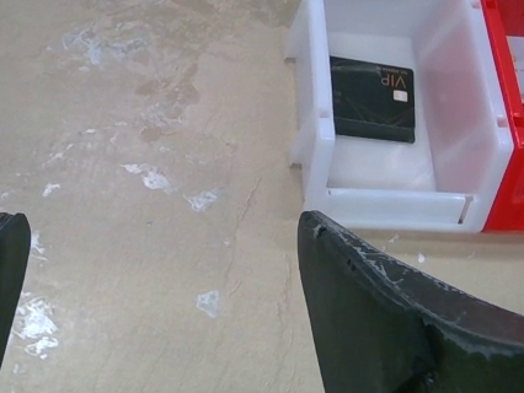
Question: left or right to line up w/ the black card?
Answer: right

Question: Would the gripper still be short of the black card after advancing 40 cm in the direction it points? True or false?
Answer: false

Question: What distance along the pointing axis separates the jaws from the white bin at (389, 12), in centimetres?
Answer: approx. 25.9 cm

